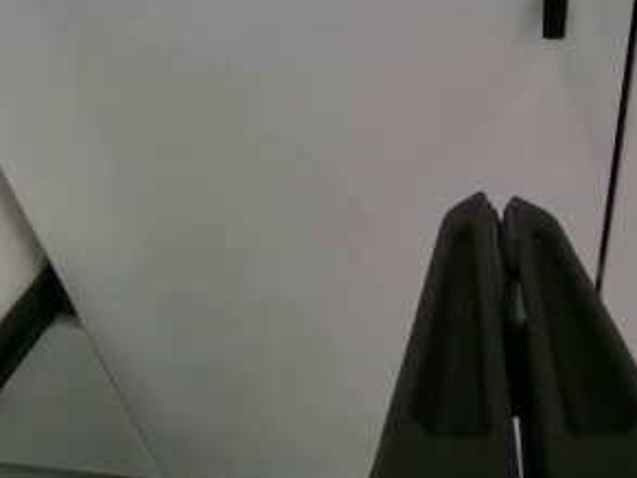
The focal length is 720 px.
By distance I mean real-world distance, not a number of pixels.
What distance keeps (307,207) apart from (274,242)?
4.1 cm

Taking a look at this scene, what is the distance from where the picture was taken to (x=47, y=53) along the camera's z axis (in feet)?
1.427

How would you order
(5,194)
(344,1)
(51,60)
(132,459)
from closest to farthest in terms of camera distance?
(344,1)
(51,60)
(5,194)
(132,459)

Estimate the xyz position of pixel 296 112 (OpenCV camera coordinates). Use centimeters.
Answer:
(-1.1, -7.1, 41.4)

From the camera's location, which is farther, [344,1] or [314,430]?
[314,430]

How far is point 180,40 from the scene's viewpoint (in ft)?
1.326

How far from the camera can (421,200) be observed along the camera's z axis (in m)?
0.432

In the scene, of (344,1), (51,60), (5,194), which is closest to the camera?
(344,1)

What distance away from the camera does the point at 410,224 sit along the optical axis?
0.446 meters

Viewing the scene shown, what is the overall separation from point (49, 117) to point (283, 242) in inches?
6.27

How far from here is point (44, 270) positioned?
58.5cm

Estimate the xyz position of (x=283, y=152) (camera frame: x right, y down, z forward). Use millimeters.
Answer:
(-19, -51, 435)

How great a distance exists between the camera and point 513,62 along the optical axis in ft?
1.176

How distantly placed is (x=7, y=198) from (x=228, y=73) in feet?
0.737

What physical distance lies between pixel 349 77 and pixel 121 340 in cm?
31.8

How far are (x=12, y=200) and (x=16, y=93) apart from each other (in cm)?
11.2

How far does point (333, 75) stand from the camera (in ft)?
1.287

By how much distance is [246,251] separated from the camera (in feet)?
1.637

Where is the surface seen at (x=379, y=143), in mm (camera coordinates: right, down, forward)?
(37, -55, 414)

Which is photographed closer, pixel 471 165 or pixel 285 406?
pixel 471 165

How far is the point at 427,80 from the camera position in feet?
1.242

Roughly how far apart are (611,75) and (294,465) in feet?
1.531
